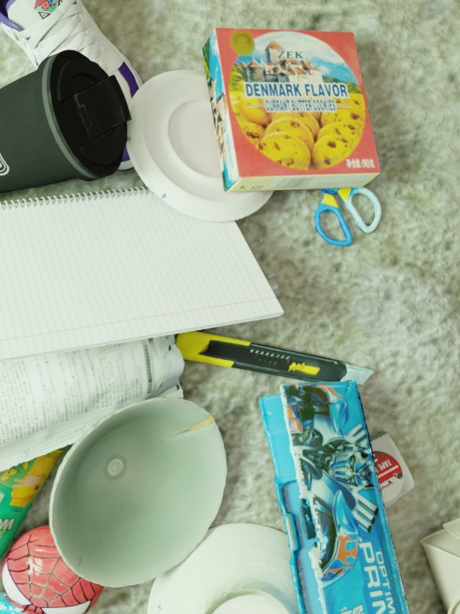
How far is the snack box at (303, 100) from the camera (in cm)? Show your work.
Edges: (212, 110), (368, 110)
Real size ~ 14.3 cm
Size in pixels = 368 - 212 = 156 px
Focal length ~ 780 px
Depth = focal length * real size / size in pixels = 780 * 14.3 / 156 = 71.5 cm
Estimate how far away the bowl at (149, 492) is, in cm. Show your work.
Edges: (138, 402), (137, 584)
Real size ~ 16.3 cm
Size in pixels = sqrt((138 - 137)**2 + (584 - 402)**2) = 182 px
Depth = focal length * real size / size in pixels = 780 * 16.3 / 182 = 69.9 cm
